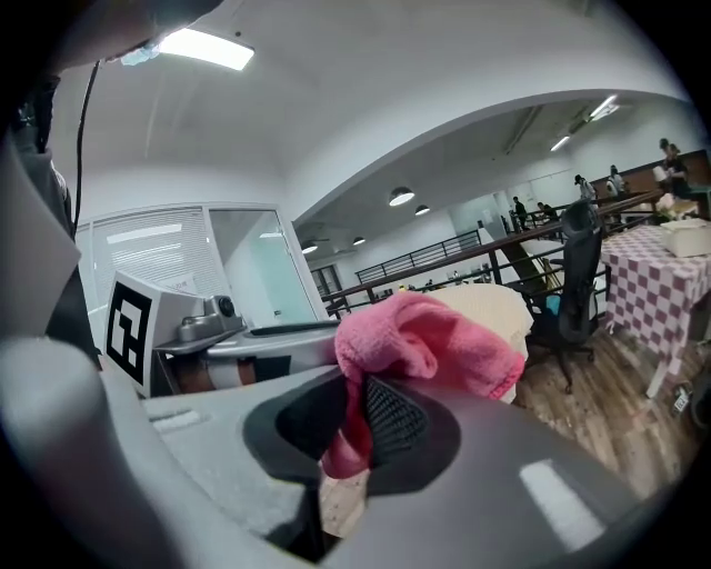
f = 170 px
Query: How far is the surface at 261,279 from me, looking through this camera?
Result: 1.90 m.
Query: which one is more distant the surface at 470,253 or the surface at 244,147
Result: The surface at 244,147.
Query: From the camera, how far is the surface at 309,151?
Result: 1.94 m.
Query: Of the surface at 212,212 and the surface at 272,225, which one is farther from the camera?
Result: The surface at 272,225.
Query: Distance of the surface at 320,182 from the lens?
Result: 1.94 m.
